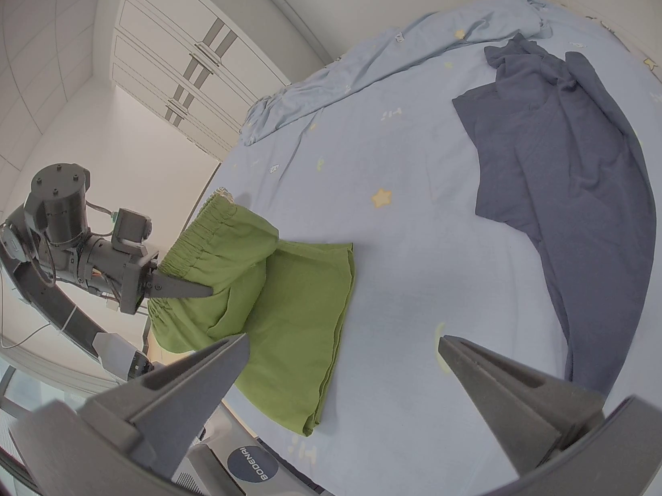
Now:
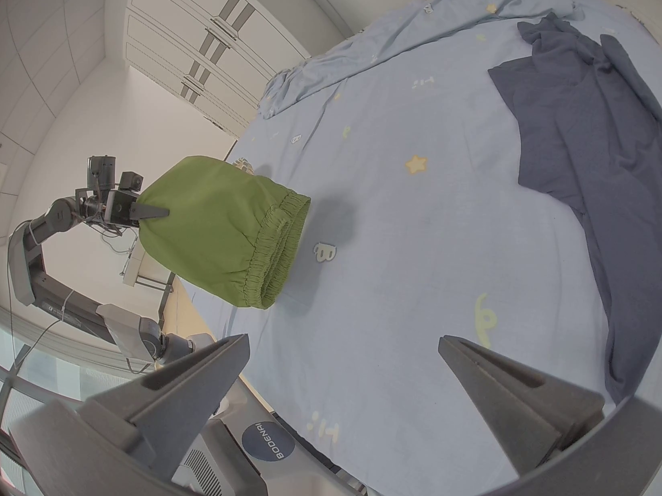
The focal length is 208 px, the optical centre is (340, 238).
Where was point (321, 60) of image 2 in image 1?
[299, 89]
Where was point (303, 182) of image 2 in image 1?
[279, 213]
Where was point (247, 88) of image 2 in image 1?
[229, 113]
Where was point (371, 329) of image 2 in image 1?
[341, 356]
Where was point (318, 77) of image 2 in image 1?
[296, 106]
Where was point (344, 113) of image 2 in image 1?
[318, 144]
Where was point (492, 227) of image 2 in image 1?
[450, 258]
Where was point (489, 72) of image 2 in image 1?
[453, 101]
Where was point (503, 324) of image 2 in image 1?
hidden
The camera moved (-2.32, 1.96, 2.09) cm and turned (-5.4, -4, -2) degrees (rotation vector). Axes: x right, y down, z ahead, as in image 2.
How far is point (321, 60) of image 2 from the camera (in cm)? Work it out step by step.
Same point in image 1: (299, 89)
Lens distortion: too large to triangulate
Depth by eye ≈ 69.1 cm
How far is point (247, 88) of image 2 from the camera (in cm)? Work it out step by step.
Same point in image 1: (229, 113)
Lens distortion: too large to triangulate
Depth by eye ≈ 144.1 cm
